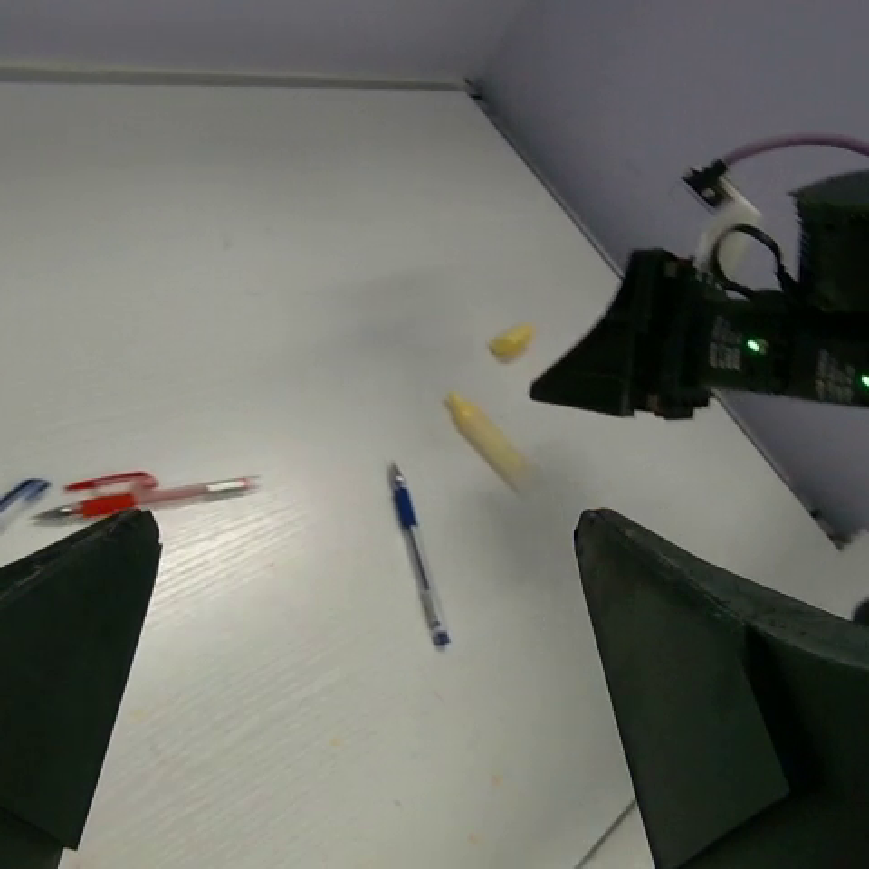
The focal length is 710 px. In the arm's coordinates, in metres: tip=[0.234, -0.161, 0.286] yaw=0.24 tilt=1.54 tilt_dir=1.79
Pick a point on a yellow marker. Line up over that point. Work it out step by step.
Yellow marker: pixel (478, 429)
Where the gripper would land: (152, 783)
Error right in the image ≈ 0.204 m
Error up in the image ≈ 0.279 m
Image right, in the arm's axes = (cos(yaw), sin(yaw)) = (cos(0.24), sin(0.24)) = (0.971, 0.238)
Image up, in the arm's axes = (-sin(yaw), cos(yaw)) = (-0.238, 0.971)
Move = error right · image right + error up · image up = 0.204 · (0.971, 0.238) + 0.279 · (-0.238, 0.971) = (0.132, 0.319) m
Target = tip + move = (0.234, -0.161) + (0.132, 0.319) = (0.366, 0.158) m
Distance to move = √(0.132² + 0.319²) = 0.345 m
Lined up before the move (within 0.02 m)? 0.345 ≥ 0.02, so no
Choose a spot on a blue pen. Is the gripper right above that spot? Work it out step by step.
Blue pen: pixel (406, 511)
Where the gripper would land: (152, 783)
Error right in the image ≈ 0.139 m
Error up in the image ≈ 0.187 m
Image right, in the arm's axes = (cos(yaw), sin(yaw)) = (cos(0.24), sin(0.24)) = (0.971, 0.238)
Image up, in the arm's axes = (-sin(yaw), cos(yaw)) = (-0.238, 0.971)
Move = error right · image right + error up · image up = 0.139 · (0.971, 0.238) + 0.187 · (-0.238, 0.971) = (0.090, 0.215) m
Target = tip + move = (0.234, -0.161) + (0.090, 0.215) = (0.324, 0.054) m
Distance to move = √(0.090² + 0.215²) = 0.233 m
Lined up (within 0.02 m)? 0.233 ≥ 0.02, so no
